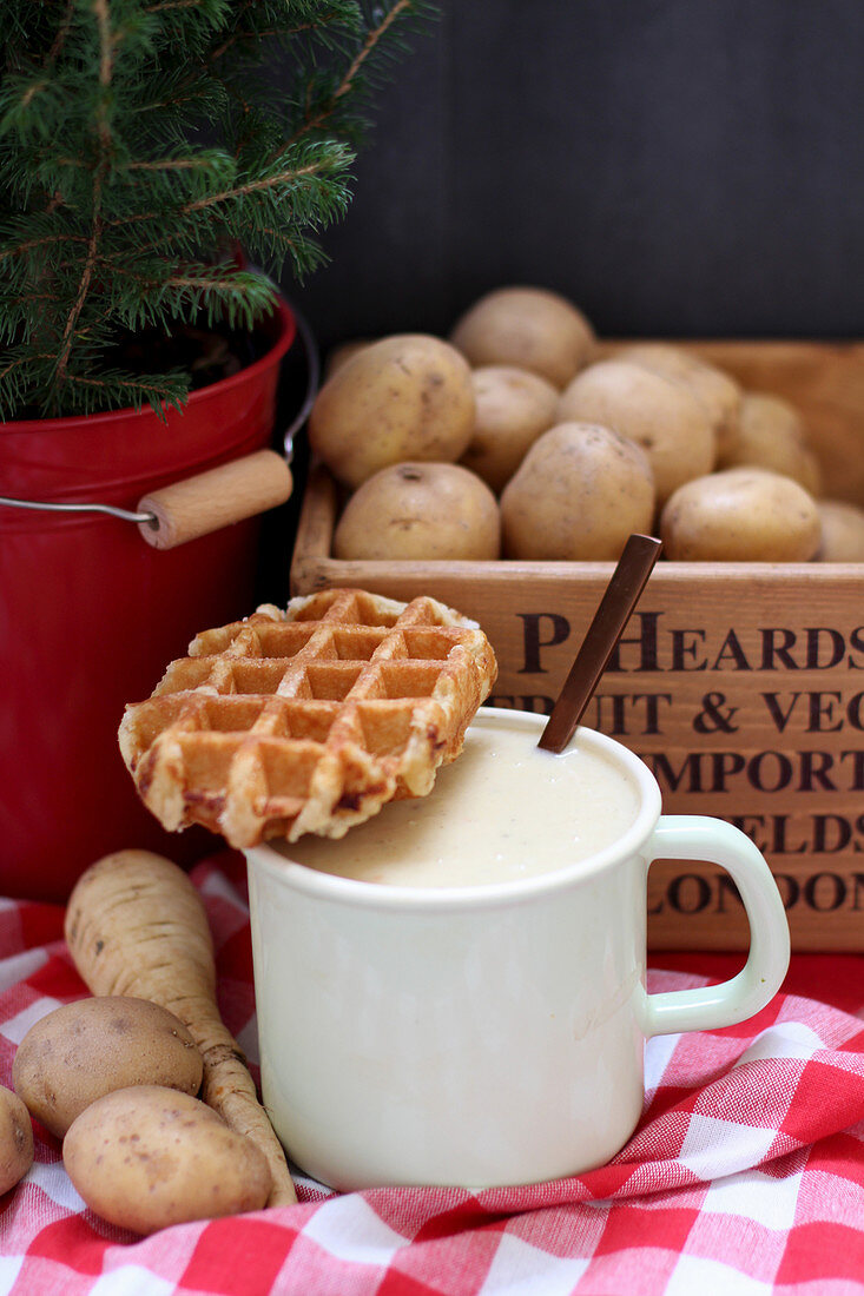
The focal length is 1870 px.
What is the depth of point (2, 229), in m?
0.492
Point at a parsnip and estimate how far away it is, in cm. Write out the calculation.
Location: (169, 972)
Endpoints: (99, 860), (296, 1197)
Apparent size = √((296 − 99)² + (1197 − 860)²) = 390 px
True size ≈ 11.6 cm
Depth = focal length × true size / apparent size = 1870 × 11.6 / 390 = 55.6 cm
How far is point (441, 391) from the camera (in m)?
0.607
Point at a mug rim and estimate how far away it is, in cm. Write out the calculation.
Location: (480, 890)
Endpoints: (282, 885), (659, 795)
Apparent size = √((659 − 282)² + (885 − 795)²) = 388 px
True size ≈ 9.3 cm
Depth = focal length × true size / apparent size = 1870 × 9.3 / 388 = 44.8 cm
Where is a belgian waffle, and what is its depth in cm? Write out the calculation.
Location: (307, 714)
Endpoints: (132, 774), (493, 655)
Apparent size = √((493 − 132)² + (774 − 655)²) = 380 px
True size ≈ 9.8 cm
Depth = focal length × true size / apparent size = 1870 × 9.8 / 380 = 48.2 cm
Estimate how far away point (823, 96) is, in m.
0.728
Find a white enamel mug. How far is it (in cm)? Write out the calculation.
Location: (485, 1003)
Endpoints: (262, 1080), (780, 898)
Apparent size = √((780 − 262)² + (1080 − 898)²) = 549 px
True size ≈ 13.6 cm
Depth = focal length × true size / apparent size = 1870 × 13.6 / 549 = 46.3 cm
